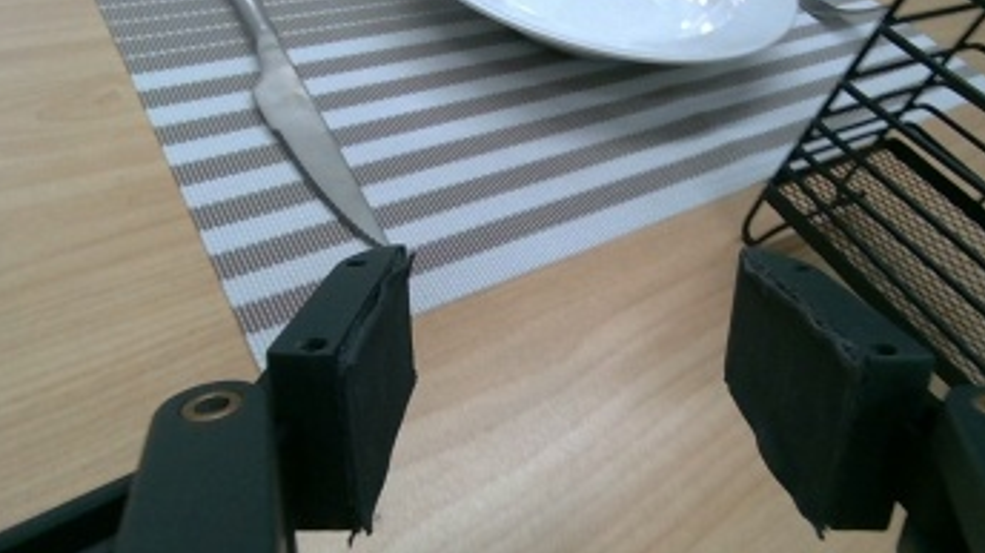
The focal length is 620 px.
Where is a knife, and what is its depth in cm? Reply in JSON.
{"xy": [282, 95], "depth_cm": 24.7}
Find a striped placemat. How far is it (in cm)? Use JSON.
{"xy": [525, 150], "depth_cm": 25.8}
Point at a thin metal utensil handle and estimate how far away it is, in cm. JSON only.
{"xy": [247, 10], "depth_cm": 27.9}
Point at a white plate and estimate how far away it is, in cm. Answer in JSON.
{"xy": [648, 10], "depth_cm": 33.9}
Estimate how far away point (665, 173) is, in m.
0.266
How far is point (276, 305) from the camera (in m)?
0.192
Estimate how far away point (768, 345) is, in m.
0.095
